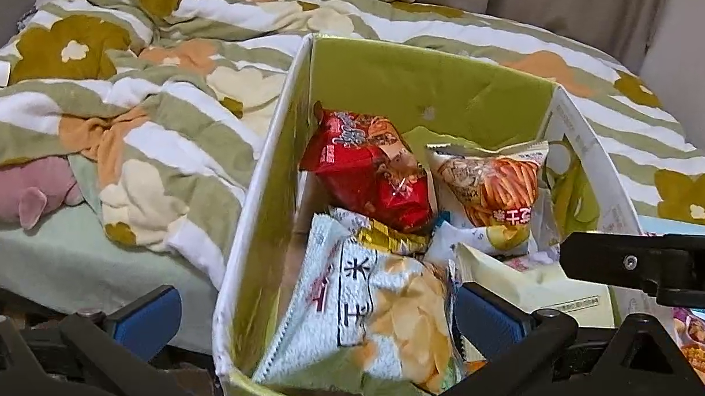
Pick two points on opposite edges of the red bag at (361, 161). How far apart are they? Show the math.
Actual span ~ 10.3 cm
Edge pixels: (310, 140), (430, 190)
Apparent span = sqrt((430 - 310)**2 + (190 - 140)**2) = 130 px
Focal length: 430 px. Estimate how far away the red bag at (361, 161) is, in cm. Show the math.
Depth = focal length * actual span / apparent span = 430 * 10.3 / 130 = 34.1 cm
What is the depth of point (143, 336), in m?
0.11
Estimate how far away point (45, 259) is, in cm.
59.8
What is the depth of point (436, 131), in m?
0.40
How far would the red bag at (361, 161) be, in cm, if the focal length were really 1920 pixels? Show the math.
Depth = focal length * actual span / apparent span = 1920 * 10.3 / 130 = 152.1 cm
